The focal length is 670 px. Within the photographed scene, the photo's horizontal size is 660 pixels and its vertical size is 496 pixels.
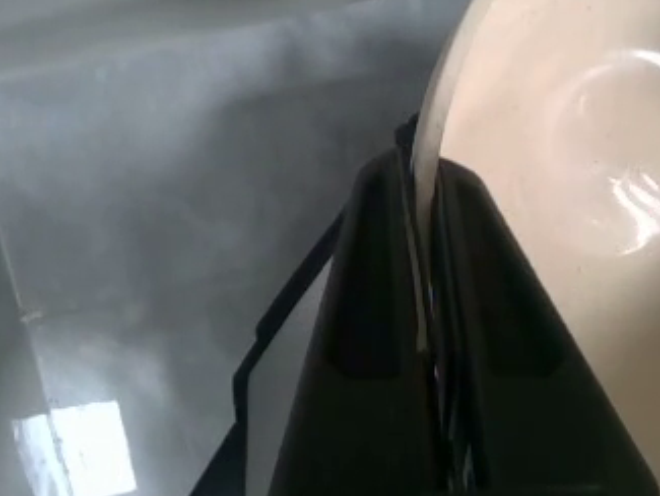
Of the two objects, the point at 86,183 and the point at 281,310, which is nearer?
the point at 281,310

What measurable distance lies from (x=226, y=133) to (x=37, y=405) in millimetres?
331

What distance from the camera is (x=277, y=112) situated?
65.2cm

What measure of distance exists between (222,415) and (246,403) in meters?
0.257

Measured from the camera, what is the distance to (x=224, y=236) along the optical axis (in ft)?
2.211

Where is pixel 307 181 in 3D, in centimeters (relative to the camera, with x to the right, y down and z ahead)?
(-2.3, -6.6, 66.5)

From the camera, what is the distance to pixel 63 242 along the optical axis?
2.208 ft

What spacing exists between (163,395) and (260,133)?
11.42 inches

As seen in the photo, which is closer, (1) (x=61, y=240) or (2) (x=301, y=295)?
(2) (x=301, y=295)

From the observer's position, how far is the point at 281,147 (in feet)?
2.159

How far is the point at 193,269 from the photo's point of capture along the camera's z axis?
2.230 feet

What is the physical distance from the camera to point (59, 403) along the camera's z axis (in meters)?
0.700

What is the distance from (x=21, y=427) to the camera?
65.1cm

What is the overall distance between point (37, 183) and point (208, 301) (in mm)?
204

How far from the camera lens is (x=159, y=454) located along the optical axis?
2.344ft

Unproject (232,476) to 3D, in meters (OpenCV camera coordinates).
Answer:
(-0.069, 0.162, 0.480)

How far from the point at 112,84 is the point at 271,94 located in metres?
0.154

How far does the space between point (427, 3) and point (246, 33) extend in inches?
7.11

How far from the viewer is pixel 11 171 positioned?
25.99 inches

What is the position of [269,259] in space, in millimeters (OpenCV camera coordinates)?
(-62, 12, 679)

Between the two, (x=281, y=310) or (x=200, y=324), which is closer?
(x=281, y=310)
